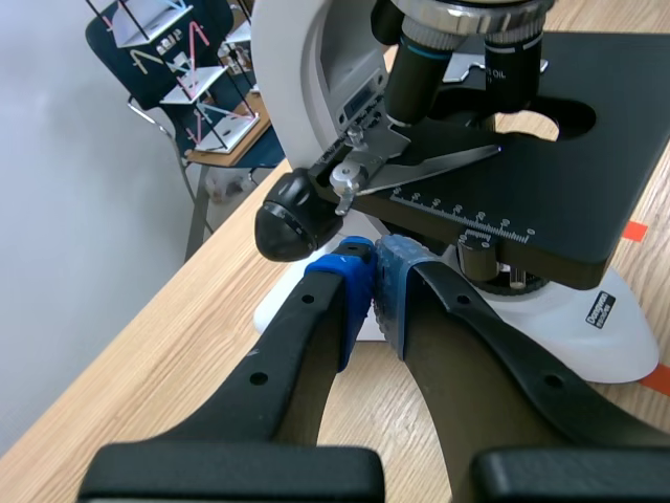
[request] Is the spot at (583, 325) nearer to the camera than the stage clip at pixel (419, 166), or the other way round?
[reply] The stage clip at pixel (419, 166)
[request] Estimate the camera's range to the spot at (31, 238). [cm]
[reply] ~101.6 cm
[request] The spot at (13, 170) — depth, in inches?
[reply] ~38.7 in
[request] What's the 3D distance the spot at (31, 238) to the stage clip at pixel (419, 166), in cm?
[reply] ~115.2 cm
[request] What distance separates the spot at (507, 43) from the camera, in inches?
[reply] ~6.1 in
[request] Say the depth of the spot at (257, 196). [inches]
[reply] ~20.6 in
